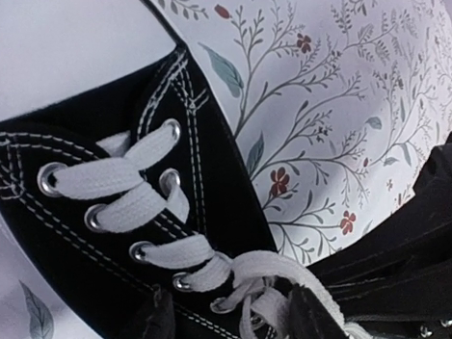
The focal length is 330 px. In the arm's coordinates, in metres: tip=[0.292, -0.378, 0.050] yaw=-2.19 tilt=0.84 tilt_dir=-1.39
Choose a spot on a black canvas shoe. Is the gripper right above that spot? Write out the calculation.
Black canvas shoe: at (104, 157)
Spot straight below the gripper: (228, 300)
Error right in the picture ~ -0.038 m
Error up in the picture ~ 0.044 m
Picture right, in the arm's axes = (cos(yaw), sin(yaw)) = (cos(-2.19), sin(-2.19)) = (-0.580, -0.814)
Picture up, in the arm's axes = (-sin(yaw), cos(yaw)) = (0.814, -0.580)
Move = error right * picture right + error up * picture up = -0.038 * (-0.580, -0.814) + 0.044 * (0.814, -0.580) = (0.058, 0.005) m
Target = tip + move = (0.292, -0.378) + (0.058, 0.005) = (0.350, -0.373) m
Length of the move = sqrt(0.058**2 + 0.005**2) = 0.058 m
Lined up (within 0.02 m)? 0.058 >= 0.02, so no
